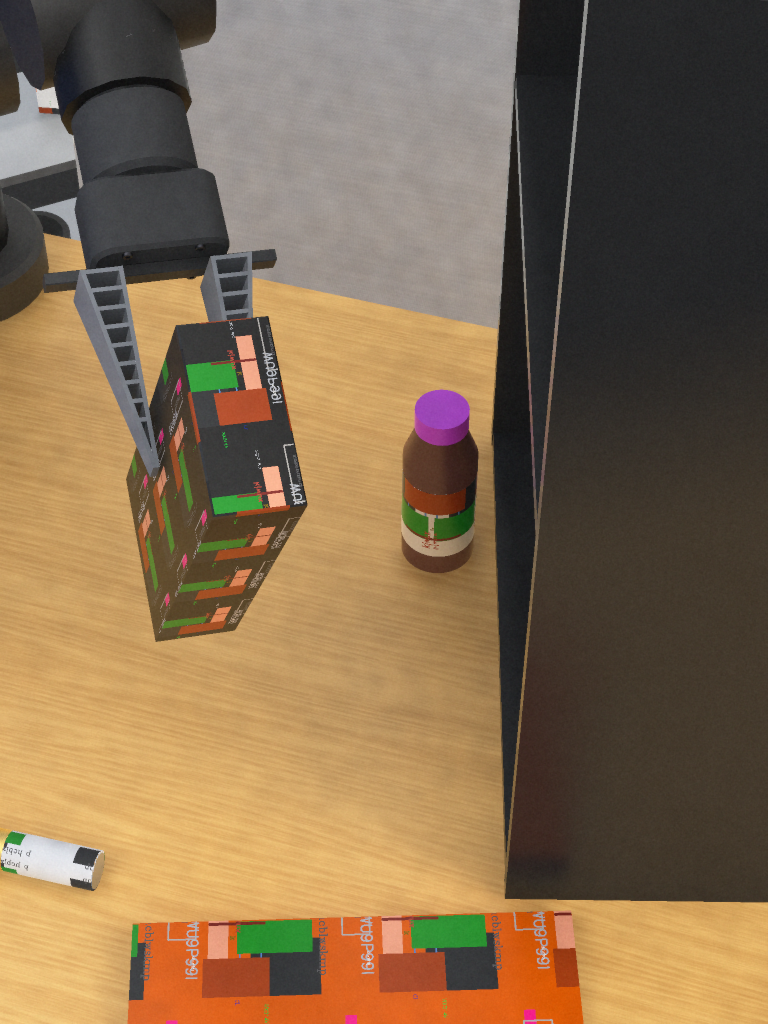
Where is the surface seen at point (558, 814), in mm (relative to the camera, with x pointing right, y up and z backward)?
(84, -146, -992)

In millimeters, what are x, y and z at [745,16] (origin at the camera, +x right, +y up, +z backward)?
(114, 156, -647)

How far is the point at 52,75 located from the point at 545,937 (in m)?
0.48

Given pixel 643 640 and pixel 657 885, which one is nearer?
pixel 643 640

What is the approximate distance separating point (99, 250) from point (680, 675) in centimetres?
32.2

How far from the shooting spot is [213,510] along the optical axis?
82.0 cm

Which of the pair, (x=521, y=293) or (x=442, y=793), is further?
(x=521, y=293)

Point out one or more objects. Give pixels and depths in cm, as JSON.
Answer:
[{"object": "bottle", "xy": [439, 484], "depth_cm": 113.5}]

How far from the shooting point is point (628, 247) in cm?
72.0

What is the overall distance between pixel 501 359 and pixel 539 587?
363 mm

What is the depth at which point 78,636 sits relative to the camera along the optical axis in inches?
45.74

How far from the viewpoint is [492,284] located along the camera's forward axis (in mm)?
1743

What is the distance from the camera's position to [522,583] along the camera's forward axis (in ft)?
3.85

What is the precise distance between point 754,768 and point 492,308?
859 mm

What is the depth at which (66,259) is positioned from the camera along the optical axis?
1370mm

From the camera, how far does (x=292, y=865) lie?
3.491 ft

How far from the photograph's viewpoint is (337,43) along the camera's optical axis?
5.267 feet

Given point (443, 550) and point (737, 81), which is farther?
point (443, 550)
